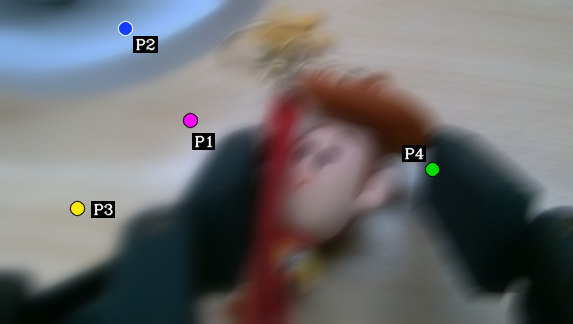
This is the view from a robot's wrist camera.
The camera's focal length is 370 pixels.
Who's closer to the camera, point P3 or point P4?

Point P4.

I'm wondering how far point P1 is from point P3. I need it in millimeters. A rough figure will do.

Roughly 46 millimeters.

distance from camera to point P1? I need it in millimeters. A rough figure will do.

Roughly 135 millimeters.

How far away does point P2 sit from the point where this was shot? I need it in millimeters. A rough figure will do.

Roughly 138 millimeters.

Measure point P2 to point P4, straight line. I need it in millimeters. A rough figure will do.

Roughly 119 millimeters.

